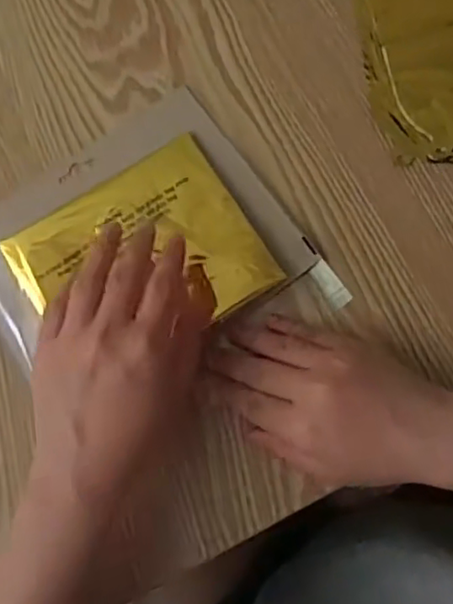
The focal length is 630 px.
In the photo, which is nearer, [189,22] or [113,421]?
[113,421]

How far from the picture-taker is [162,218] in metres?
0.422

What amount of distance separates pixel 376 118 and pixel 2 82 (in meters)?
0.275

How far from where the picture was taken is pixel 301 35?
446 mm

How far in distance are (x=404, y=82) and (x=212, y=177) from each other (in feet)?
0.520

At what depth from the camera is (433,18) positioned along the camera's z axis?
1.431ft

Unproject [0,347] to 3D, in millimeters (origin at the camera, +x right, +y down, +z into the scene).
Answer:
(-139, 24, 426)

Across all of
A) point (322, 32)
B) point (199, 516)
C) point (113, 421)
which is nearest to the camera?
point (113, 421)

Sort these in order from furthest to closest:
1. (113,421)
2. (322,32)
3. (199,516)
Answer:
(322,32) → (199,516) → (113,421)

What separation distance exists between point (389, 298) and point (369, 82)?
15.9 centimetres

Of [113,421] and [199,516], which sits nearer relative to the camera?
[113,421]

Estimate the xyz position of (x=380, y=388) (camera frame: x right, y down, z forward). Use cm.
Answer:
(8.5, 4.5, 35.2)

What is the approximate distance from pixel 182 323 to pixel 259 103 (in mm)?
177

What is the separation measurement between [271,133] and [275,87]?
38mm

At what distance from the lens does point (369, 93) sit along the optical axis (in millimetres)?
431

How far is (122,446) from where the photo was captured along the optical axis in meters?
0.339

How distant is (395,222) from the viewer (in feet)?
1.363

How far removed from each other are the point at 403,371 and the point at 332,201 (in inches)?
4.99

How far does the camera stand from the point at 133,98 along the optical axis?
45.0 cm

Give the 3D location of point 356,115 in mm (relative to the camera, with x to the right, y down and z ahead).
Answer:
(94, -134, 431)

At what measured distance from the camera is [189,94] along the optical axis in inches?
17.48

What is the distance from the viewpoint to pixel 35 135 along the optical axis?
1.480 feet

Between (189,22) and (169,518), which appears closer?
(169,518)
